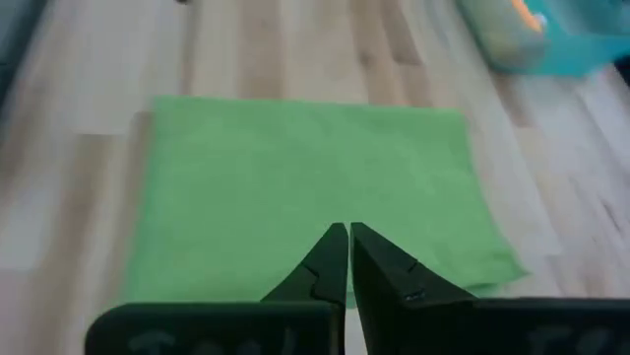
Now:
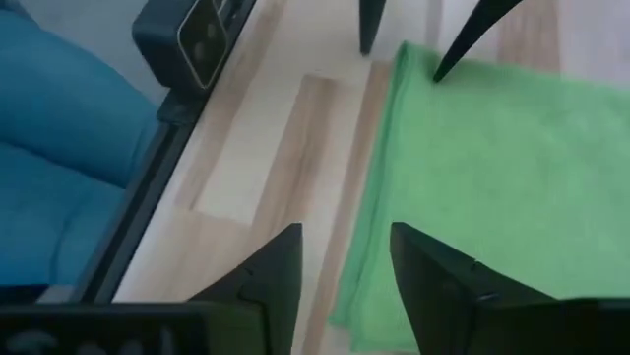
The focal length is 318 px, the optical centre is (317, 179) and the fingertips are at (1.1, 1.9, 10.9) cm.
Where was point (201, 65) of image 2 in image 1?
out of view
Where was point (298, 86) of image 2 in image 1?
[73, 143]
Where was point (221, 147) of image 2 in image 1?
[4, 212]
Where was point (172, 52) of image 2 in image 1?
out of view
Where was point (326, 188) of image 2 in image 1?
[102, 221]
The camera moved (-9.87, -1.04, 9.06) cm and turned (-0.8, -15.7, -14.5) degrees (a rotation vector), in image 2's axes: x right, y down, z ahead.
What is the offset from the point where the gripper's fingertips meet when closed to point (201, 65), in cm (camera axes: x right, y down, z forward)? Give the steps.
In image 1: out of view, so can't triangulate
Depth by eye ≈ 18.0 cm
Right of the camera = (x - centre x) * depth / focal length = (201 - 317) * 18.0 / 318 = -6.6 cm
Down from the camera = (y - centre y) * depth / focal length = (65 - 179) * 18.0 / 318 = -6.5 cm
Offset = (right, down, depth) - fingertips = (-6.6, -6.5, 18.0) - (1.1, 1.9, 10.9) = (-7.7, -8.4, 7.1) cm
Would closing now pinch that exact spot? no
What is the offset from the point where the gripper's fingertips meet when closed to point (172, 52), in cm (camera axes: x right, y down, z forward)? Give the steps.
In image 1: out of view, so can't triangulate
Depth by eye ≈ 16.0 cm
Right of the camera = (x - centre x) * depth / focal length = (172 - 317) * 16.0 / 318 = -7.3 cm
Down from the camera = (y - centre y) * depth / focal length = (52 - 179) * 16.0 / 318 = -6.4 cm
Offset = (right, down, depth) - fingertips = (-7.3, -6.4, 16.0) - (1.1, 1.9, 10.9) = (-8.4, -8.3, 5.1) cm
Would closing now pinch that exact spot? no
